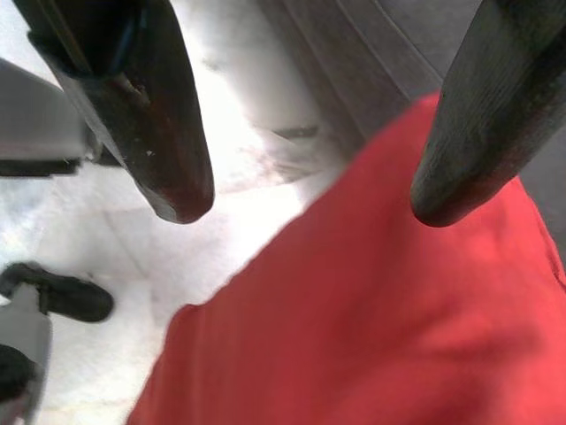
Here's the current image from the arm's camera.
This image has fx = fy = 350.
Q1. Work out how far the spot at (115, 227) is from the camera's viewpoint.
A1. Close to 62.0 cm.

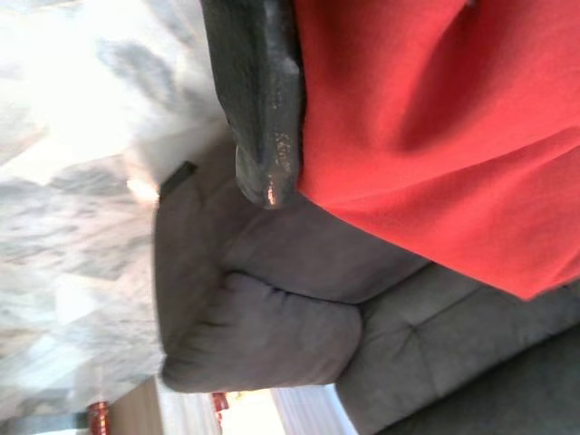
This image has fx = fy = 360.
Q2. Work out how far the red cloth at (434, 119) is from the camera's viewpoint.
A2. Close to 5.8 cm.

